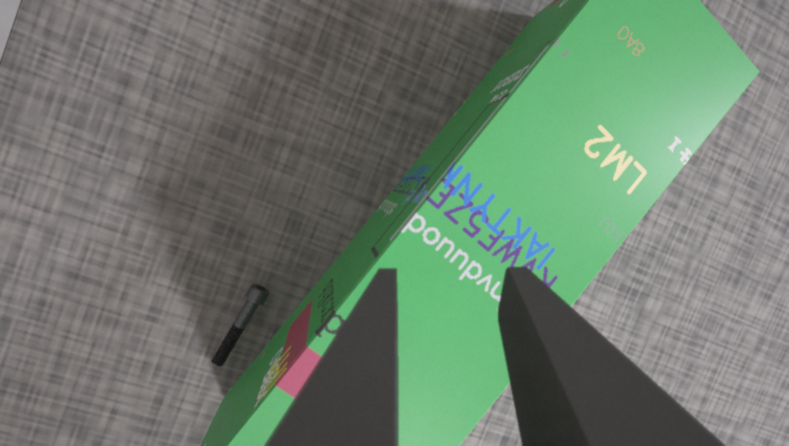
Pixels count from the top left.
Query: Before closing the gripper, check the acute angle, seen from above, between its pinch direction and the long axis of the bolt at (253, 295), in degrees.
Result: 58
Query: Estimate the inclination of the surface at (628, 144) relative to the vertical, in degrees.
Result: 90
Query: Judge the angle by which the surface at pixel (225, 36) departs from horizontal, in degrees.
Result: 0
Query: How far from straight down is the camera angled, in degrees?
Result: 11
